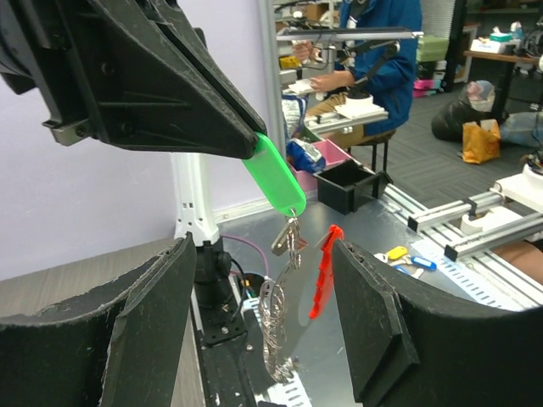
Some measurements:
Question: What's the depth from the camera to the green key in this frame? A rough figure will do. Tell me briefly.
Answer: The scene depth at the green key is 16 cm.

